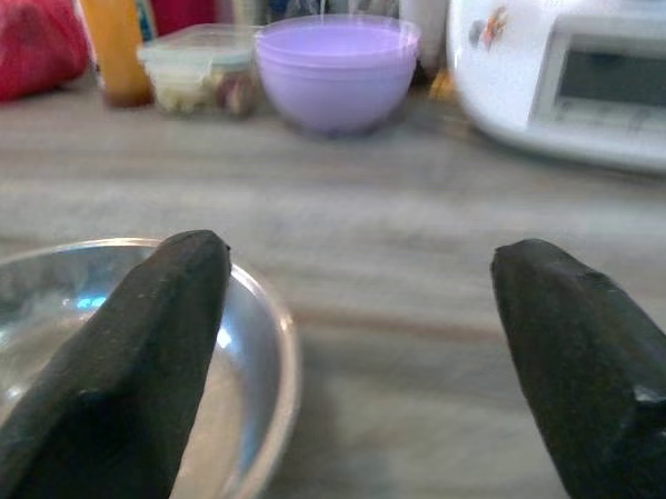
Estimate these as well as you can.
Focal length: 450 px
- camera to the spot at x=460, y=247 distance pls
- The camera is 246mm from the spot at x=460, y=247.
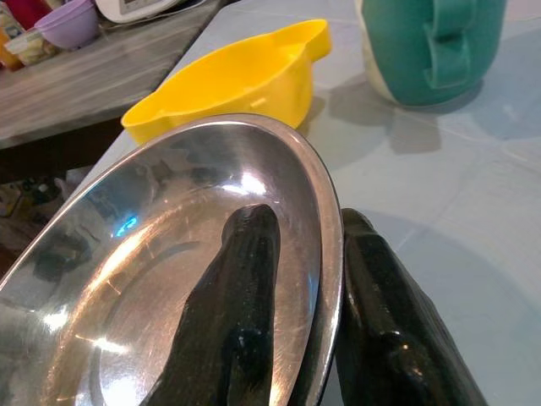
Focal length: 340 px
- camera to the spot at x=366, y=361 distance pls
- The camera is 60mm from the spot at x=366, y=361.
